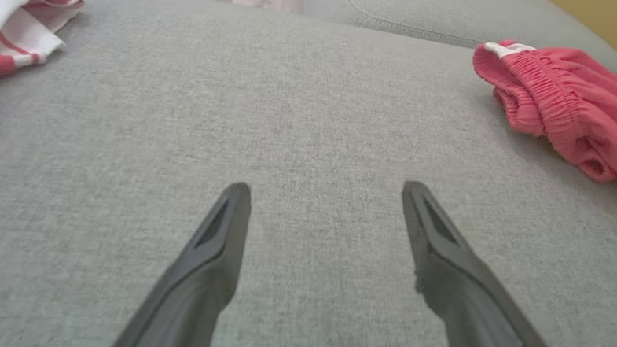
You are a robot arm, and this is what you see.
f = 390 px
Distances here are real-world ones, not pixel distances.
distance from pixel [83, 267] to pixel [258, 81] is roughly fifteen centimetres
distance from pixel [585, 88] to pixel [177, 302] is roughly twenty-four centimetres
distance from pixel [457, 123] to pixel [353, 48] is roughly twelve centimetres
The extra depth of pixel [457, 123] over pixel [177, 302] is seventeen centimetres.
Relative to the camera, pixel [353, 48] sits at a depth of thirty-two centimetres.
